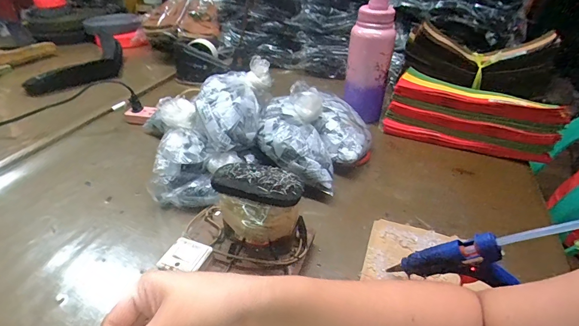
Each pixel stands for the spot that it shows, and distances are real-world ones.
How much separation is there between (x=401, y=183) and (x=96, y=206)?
50.1cm

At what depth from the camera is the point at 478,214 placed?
1.754ft

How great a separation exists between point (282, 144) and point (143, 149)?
0.301 metres

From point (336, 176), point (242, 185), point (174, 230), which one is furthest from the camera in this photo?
point (336, 176)

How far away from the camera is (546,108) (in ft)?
1.917

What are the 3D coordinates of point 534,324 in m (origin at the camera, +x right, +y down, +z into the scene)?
(0.180, 0.119, 0.246)

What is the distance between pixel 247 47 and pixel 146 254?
0.757 meters

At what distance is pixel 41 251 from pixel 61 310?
115 mm

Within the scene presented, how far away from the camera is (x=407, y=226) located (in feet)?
1.597

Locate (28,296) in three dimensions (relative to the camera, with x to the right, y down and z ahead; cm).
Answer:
(-30.7, 15.7, 39.2)

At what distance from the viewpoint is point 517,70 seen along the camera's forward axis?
67.0cm

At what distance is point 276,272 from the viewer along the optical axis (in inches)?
15.26

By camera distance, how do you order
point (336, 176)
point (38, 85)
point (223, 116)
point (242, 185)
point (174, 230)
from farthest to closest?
point (38, 85), point (336, 176), point (223, 116), point (174, 230), point (242, 185)

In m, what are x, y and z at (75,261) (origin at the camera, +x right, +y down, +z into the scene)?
(-0.276, 0.127, 0.431)

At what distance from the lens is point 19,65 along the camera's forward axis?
1.066 m

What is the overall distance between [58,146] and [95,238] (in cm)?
29.7

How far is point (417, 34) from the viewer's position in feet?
2.410

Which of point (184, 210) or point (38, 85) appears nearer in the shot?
point (184, 210)

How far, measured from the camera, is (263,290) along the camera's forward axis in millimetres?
251

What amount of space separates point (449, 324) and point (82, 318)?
37.2cm

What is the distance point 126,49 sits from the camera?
107.5 centimetres

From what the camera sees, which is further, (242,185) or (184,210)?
(184,210)

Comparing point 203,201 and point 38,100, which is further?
point 38,100
